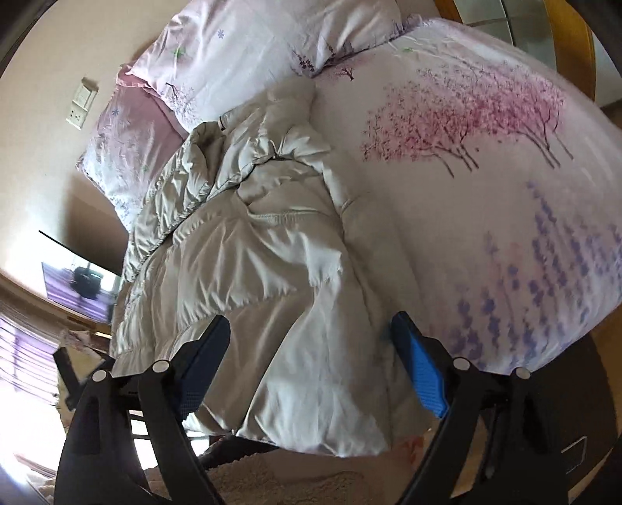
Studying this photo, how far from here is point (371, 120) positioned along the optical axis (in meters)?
0.243

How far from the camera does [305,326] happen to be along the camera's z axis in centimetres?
11.8

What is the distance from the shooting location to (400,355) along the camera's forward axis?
0.311 feet

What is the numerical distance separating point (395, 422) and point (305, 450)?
0.149 ft

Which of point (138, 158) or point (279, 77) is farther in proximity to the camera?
point (138, 158)

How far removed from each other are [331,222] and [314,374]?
92 millimetres

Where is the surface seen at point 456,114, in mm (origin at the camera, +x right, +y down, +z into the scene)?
(146, -137, 177)

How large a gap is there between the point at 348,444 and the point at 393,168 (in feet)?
0.685

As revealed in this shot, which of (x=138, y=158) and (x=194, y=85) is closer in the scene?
(x=194, y=85)

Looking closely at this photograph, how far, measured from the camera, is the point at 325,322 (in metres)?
0.111

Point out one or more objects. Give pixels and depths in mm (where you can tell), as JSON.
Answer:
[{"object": "wall socket", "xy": [80, 105]}, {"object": "pink floral cover", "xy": [486, 175], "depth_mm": 143}, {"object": "coat", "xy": [249, 253], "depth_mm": 171}]

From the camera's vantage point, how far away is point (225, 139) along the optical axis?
319mm

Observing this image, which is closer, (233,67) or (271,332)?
(271,332)

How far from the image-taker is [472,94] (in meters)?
0.170

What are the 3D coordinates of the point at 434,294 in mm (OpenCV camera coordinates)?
(81, 28, 140)

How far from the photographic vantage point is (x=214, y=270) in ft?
0.598

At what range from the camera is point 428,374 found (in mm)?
69

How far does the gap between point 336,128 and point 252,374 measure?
28.1 centimetres
